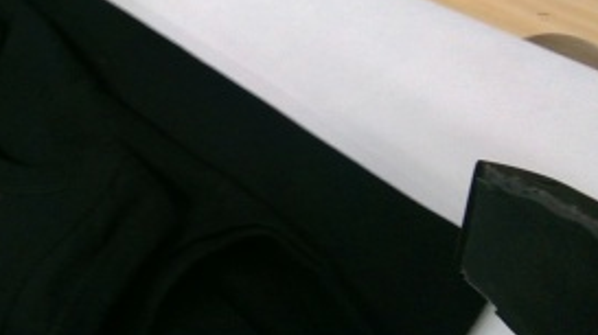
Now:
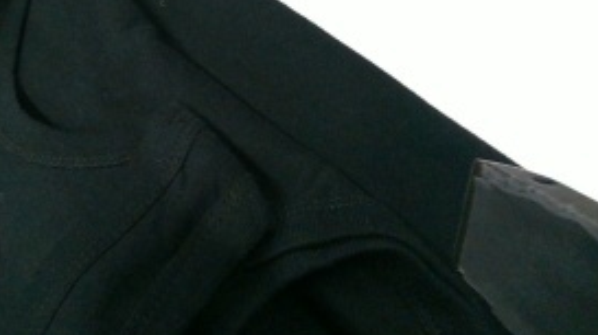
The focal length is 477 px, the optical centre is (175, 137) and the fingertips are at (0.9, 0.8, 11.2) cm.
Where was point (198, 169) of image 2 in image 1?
[123, 185]
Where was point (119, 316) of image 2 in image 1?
[63, 295]
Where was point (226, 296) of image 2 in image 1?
[147, 279]
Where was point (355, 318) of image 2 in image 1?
[248, 292]
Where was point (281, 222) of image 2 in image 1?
[187, 220]
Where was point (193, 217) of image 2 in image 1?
[118, 220]
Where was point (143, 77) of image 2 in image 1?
[86, 120]
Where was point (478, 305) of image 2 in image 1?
[331, 273]
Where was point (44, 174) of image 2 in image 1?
[9, 199]
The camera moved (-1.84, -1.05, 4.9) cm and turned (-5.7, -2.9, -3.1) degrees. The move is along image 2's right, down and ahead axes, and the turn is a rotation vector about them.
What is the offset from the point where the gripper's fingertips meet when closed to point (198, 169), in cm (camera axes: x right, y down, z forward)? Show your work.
Same point in image 1: (123, 185)
Lens distortion: small
Corrected for the turn = (123, 185) rotated by (5.7, 2.9, 3.1) degrees = (146, 135)
Disparity in x = 146 - 198 = -52 px
Pixels from centre = 146 - 175 = -29 px
Depth = (focal length * move right - pixels from centre * move ahead) / disparity = (477 * (-1.84) - (-29) * 4.9) / (-52) = (-877.68 - (-142.1)) / (-52) = -735.58 / (-52) = 14.1 cm
Right of the camera = (x - centre x) * depth / focal length = (198 - 175) * 14.1 / 477 = 0.7 cm
Down from the camera = (y - centre y) * depth / focal length = (169 - 137) * 14.1 / 477 = 0.9 cm
From the fingertips = (right, down, depth) - fingertips = (0.7, 0.9, 14.1) - (0.9, 0.8, 11.2) = (-0.2, 0.1, 2.9) cm
Between the fingers? no
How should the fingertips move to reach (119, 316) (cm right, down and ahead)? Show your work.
Same point in image 1: (63, 295)
Lens distortion: small
Corrected for the turn = (63, 295) rotated by (5.7, 2.9, 3.1) degrees = (84, 237)
Disparity in y = 237 - 316 = -79 px
Pixels from centre = 237 - 137 = 100 px
Depth = (focal length * move down - pixels from centre * move ahead) / disparity = (477 * (-1.05) - 100 * 4.9) / (-79) = (-500.85 - 490) / (-79) = -990.85 / (-79) = 12.5 cm
Right of the camera = (x - centre x) * depth / focal length = (119 - 175) * 12.5 / 477 = -1.5 cm
Down from the camera = (y - centre y) * depth / focal length = (316 - 137) * 12.5 / 477 = 4.7 cm
From the fingertips = (right, down, depth) - fingertips = (-1.5, 4.7, 12.5) - (0.9, 0.8, 11.2) = (-2.4, 3.9, 1.3) cm
Between the fingers? no
